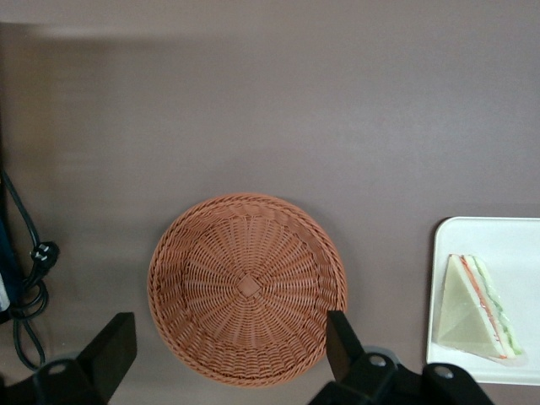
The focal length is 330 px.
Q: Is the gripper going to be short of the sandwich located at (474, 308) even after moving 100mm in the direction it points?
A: Yep
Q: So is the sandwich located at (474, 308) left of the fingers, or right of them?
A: Right
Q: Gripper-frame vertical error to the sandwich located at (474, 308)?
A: Down 134mm
